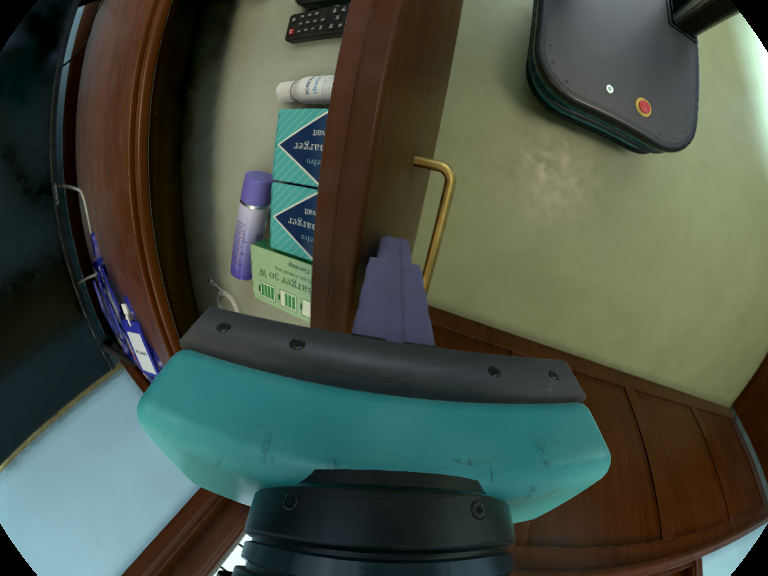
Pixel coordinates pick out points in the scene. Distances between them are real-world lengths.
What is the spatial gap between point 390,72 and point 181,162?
0.52m

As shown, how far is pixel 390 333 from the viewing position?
102 mm

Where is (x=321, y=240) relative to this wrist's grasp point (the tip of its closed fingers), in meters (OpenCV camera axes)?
(-0.048, -0.004, -0.033)

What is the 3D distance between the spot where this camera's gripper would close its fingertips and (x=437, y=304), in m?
0.85

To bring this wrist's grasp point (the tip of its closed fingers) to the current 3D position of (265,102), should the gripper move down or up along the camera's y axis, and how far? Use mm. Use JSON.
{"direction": "up", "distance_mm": 233}

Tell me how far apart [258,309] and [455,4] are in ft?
1.78

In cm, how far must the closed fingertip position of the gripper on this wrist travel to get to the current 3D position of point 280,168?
19.0

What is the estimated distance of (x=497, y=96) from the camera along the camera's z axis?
25.57 inches

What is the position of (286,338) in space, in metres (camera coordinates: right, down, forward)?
(-0.028, 0.014, 0.073)

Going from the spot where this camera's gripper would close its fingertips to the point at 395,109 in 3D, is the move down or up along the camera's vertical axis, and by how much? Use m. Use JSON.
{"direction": "up", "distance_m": 0.082}

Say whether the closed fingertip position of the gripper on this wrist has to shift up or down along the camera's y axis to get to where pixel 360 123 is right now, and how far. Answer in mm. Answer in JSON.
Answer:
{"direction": "up", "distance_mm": 64}

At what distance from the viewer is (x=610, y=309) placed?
76.4 centimetres

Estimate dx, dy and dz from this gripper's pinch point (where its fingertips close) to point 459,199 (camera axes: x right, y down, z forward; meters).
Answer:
(0.243, -0.265, 0.635)

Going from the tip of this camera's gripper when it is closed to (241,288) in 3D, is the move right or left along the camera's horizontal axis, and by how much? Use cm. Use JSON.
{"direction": "left", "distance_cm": 27.5}

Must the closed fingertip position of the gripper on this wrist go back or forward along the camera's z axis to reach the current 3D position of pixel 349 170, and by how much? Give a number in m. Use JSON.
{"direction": "back", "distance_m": 0.060}

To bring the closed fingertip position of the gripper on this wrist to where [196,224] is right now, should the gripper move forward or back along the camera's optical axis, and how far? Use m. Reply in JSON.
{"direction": "forward", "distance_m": 0.243}

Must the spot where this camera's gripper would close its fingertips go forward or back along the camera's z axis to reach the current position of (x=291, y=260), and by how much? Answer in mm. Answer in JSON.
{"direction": "forward", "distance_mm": 122}

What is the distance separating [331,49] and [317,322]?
319mm

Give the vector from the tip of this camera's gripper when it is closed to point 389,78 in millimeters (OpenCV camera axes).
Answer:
(-4, -88, -88)

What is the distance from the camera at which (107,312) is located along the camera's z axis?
342mm
